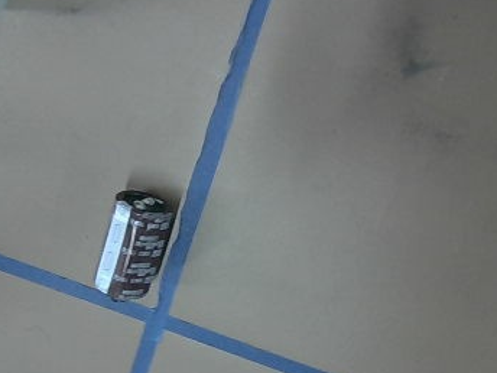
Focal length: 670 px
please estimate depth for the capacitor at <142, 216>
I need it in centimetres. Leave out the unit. 33.3
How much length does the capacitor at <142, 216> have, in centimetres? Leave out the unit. 5.7
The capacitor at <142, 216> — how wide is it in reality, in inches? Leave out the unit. 1.2
